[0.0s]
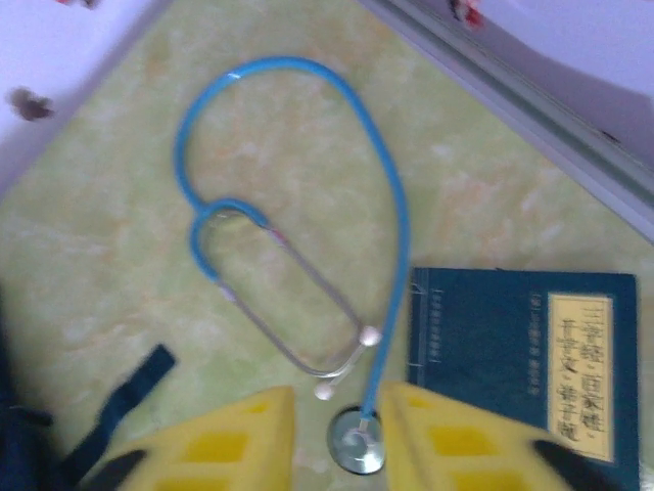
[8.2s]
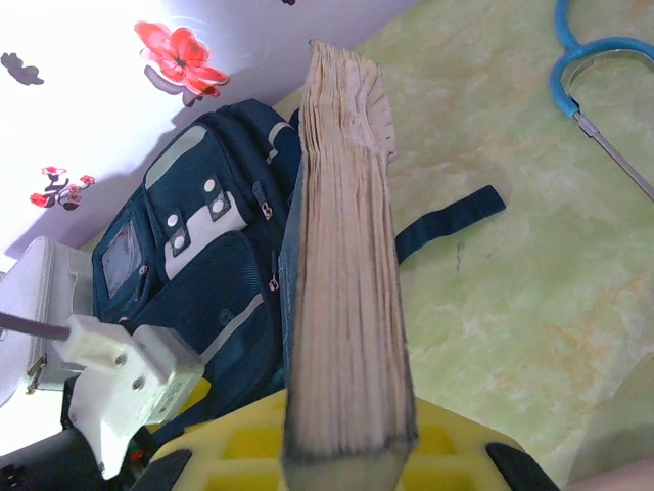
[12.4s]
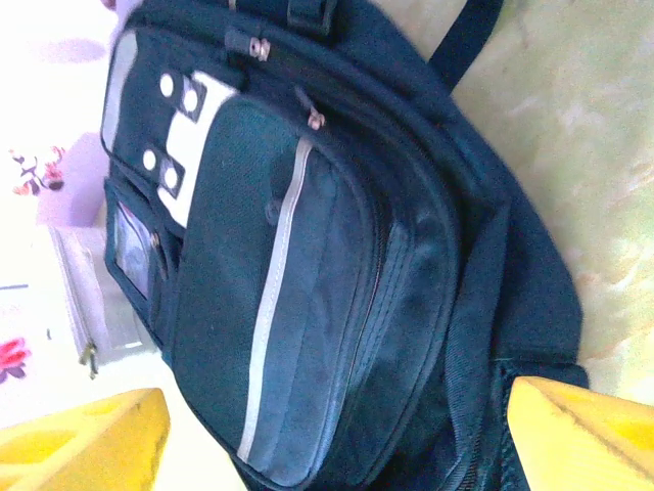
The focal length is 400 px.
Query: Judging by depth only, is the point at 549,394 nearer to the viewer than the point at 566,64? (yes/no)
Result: yes
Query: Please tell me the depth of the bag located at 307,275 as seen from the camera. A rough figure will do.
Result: ~0.20 m
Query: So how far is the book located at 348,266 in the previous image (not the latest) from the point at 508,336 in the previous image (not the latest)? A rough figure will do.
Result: ~0.25 m
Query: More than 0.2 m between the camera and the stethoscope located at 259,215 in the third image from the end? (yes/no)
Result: yes
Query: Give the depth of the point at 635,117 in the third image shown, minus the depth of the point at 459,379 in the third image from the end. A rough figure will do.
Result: -0.09 m
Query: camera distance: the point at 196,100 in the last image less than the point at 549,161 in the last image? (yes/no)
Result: no
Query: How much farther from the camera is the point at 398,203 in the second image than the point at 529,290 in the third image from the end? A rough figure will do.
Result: 0.11 m
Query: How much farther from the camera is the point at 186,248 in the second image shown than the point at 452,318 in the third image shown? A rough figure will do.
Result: 0.25 m
